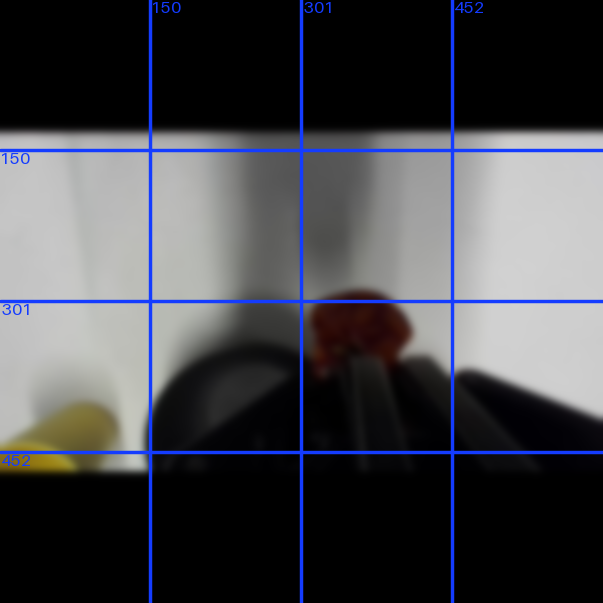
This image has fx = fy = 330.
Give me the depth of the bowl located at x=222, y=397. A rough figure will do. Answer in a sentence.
The distance from the camera to the bowl located at x=222, y=397 is 31 centimeters.
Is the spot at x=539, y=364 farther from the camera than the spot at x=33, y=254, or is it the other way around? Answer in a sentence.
Measured from the camera, the farther of the spot at x=539, y=364 and the spot at x=33, y=254 is the spot at x=539, y=364.
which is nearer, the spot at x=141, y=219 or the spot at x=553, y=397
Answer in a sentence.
Between the spot at x=141, y=219 and the spot at x=553, y=397, the lens is nearest to the spot at x=141, y=219.
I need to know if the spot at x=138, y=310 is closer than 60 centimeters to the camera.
Yep.
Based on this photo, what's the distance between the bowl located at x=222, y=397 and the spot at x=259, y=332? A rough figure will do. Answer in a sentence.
Measured point to point, the bowl located at x=222, y=397 and the spot at x=259, y=332 are 7 centimeters apart.
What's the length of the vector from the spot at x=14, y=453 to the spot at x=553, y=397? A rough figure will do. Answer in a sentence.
Measured point to point, the spot at x=14, y=453 and the spot at x=553, y=397 are 52 centimeters apart.
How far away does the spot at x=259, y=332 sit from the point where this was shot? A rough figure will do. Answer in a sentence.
The camera's distance to the spot at x=259, y=332 comes out to 31 centimeters.
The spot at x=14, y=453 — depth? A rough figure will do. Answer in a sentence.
The camera's distance to the spot at x=14, y=453 comes out to 27 centimeters.
